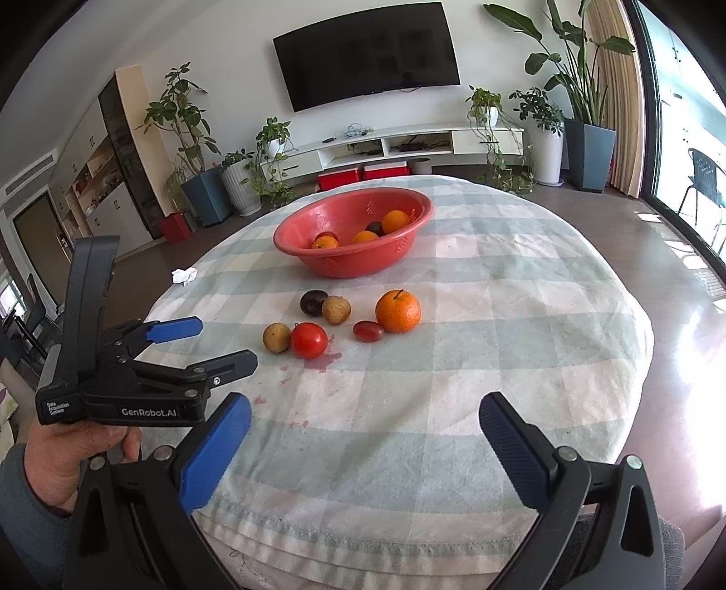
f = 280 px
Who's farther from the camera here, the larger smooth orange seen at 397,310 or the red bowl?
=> the red bowl
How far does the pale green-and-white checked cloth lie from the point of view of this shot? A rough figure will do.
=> 6 inches
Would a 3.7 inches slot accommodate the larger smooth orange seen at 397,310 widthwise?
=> yes
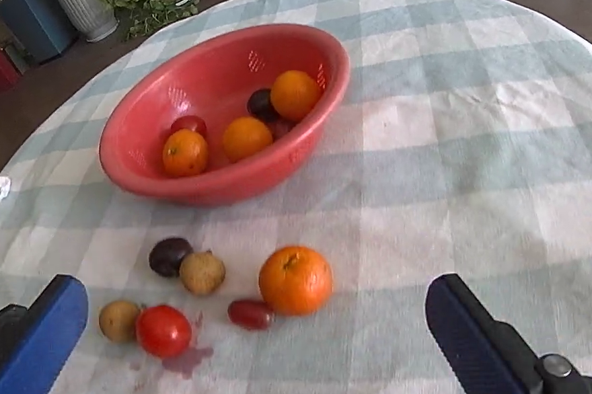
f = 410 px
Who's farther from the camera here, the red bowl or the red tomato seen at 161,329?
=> the red bowl
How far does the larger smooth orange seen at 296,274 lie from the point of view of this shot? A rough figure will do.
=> 8 inches
